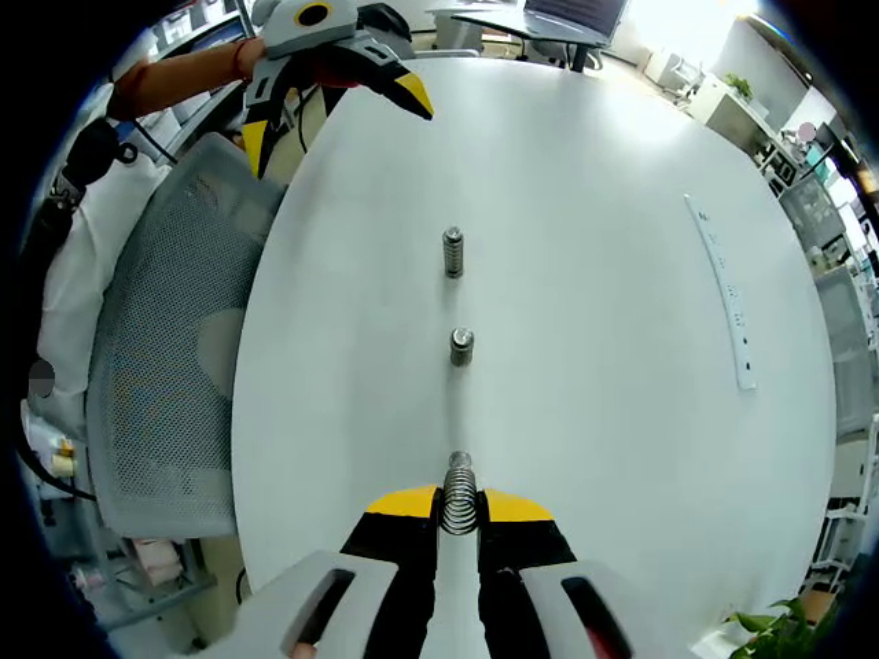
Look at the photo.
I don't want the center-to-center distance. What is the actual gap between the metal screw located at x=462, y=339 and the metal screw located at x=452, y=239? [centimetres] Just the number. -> 6.7
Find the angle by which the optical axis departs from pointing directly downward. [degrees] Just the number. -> 18
